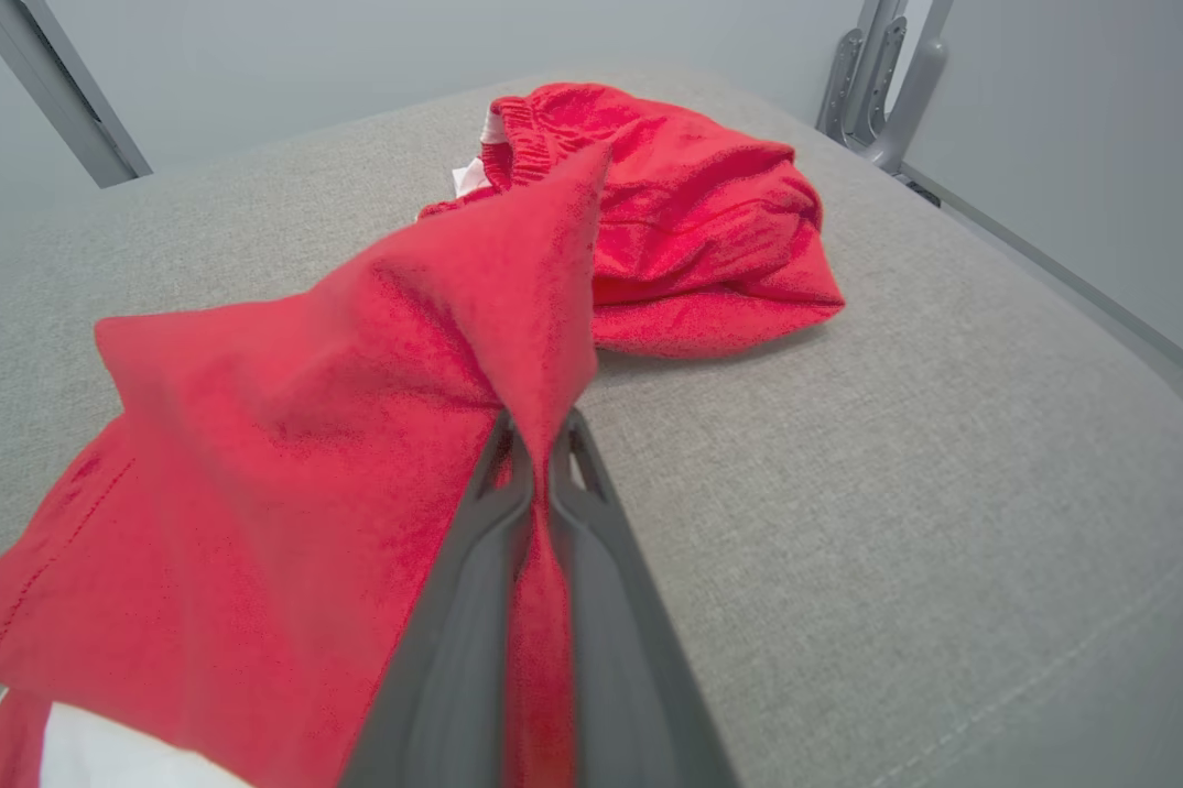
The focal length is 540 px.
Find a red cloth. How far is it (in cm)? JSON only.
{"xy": [188, 606], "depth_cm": 15.1}
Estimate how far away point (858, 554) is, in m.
0.176
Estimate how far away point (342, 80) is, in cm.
62.5
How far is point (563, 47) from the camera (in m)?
0.676
